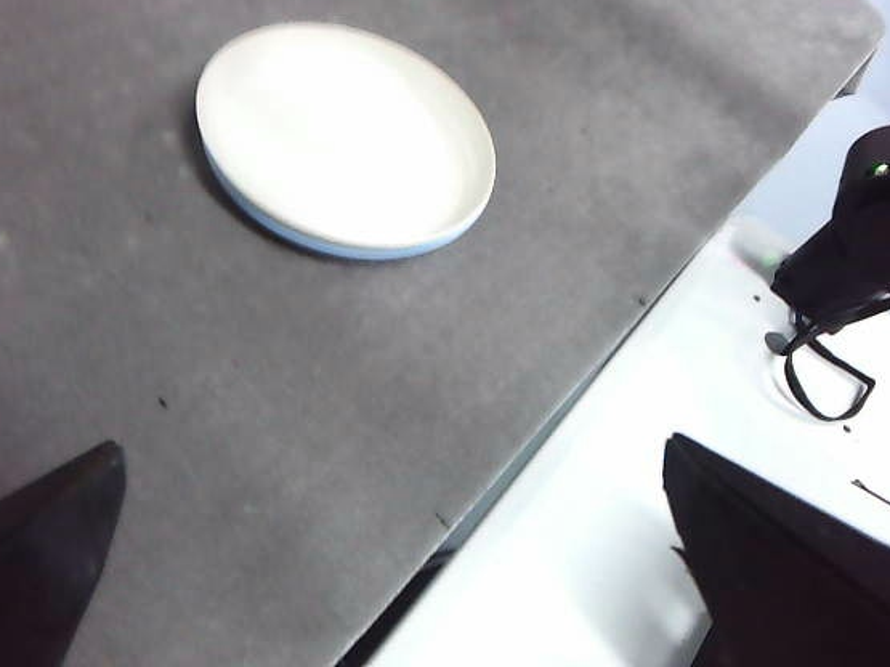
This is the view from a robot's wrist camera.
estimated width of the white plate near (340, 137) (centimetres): 20.1
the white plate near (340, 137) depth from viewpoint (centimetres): 51.0
